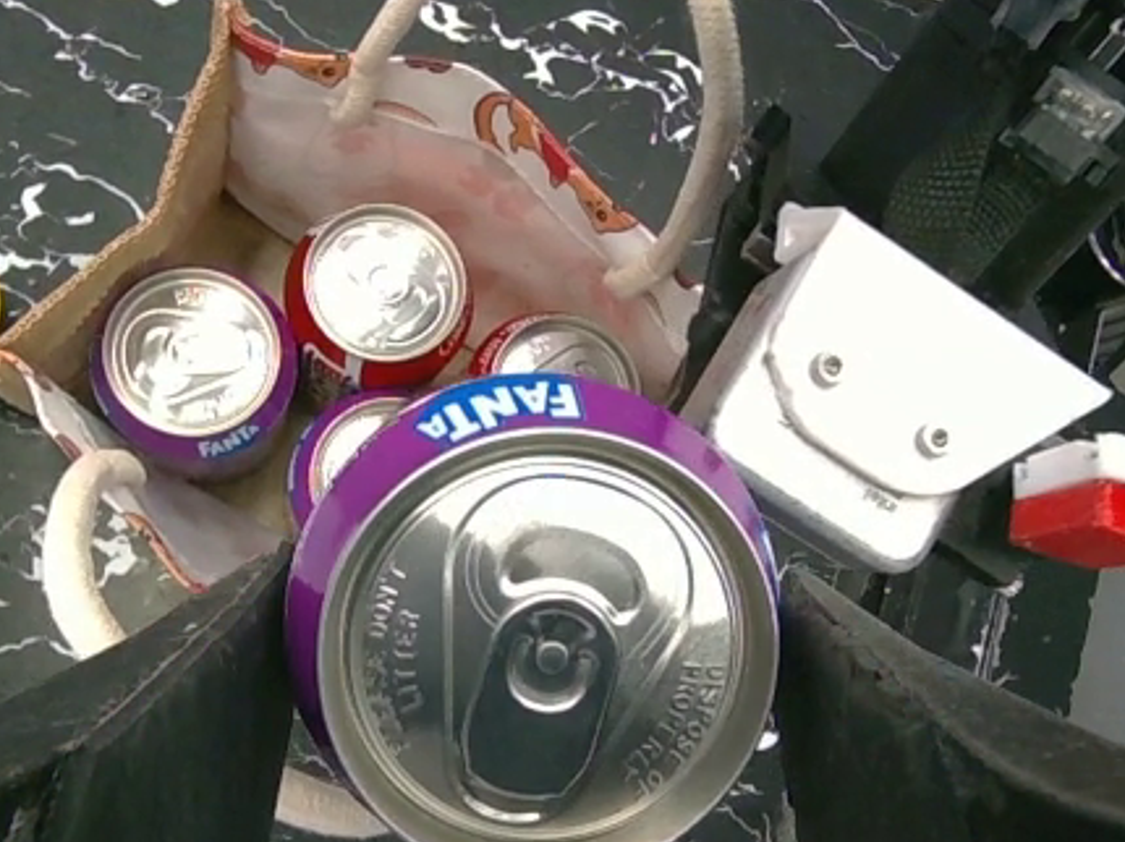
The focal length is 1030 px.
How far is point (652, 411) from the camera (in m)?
0.13
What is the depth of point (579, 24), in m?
0.50
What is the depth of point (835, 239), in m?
0.16
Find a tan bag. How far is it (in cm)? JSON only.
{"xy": [289, 134], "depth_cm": 34.7}
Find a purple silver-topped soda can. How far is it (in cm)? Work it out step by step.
Location: (532, 631)
Opposite edges: (286, 628), (775, 628)
Span in pixels = 775 - 286 = 489 px
Physical span ≈ 5.8 cm
Distance = focal length × physical span / span in pixels = 1030 × 5.8 / 489 = 12.2 cm
